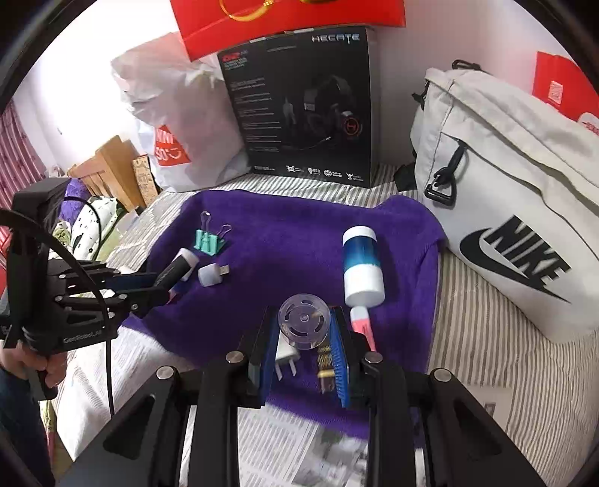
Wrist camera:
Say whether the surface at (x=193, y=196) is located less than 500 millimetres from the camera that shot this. yes
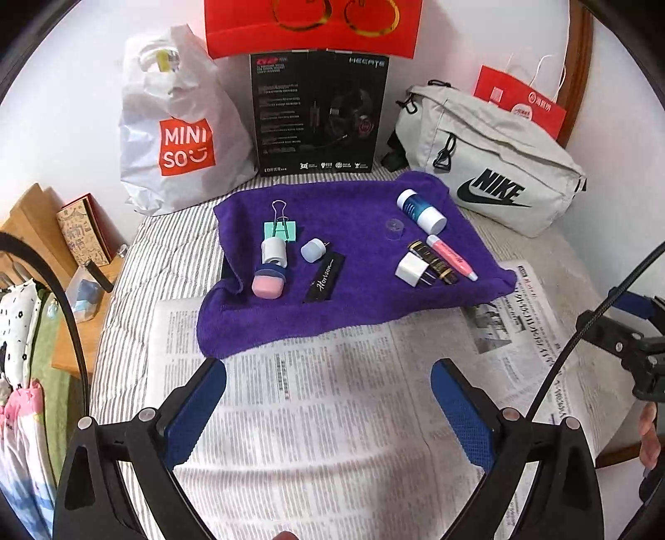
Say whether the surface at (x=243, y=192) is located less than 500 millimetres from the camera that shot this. yes
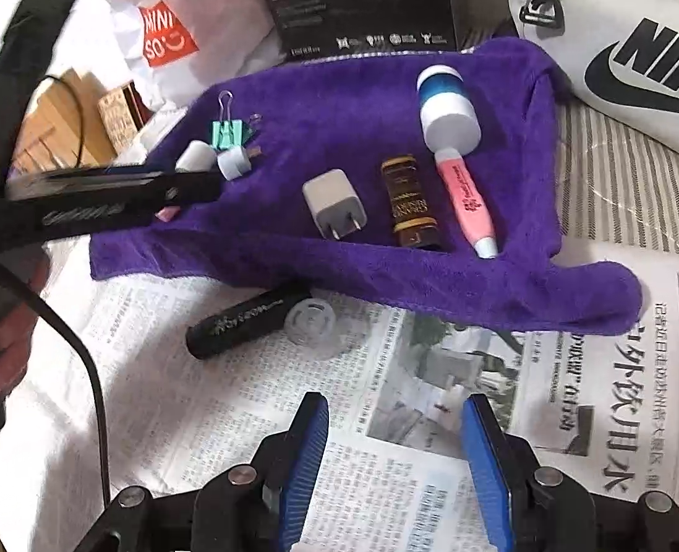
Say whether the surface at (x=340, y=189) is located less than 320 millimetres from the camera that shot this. yes
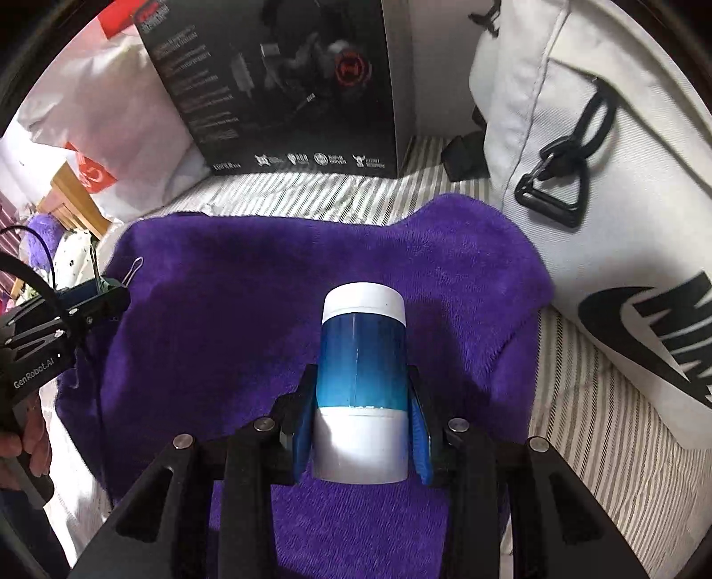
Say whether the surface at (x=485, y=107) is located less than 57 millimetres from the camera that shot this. no
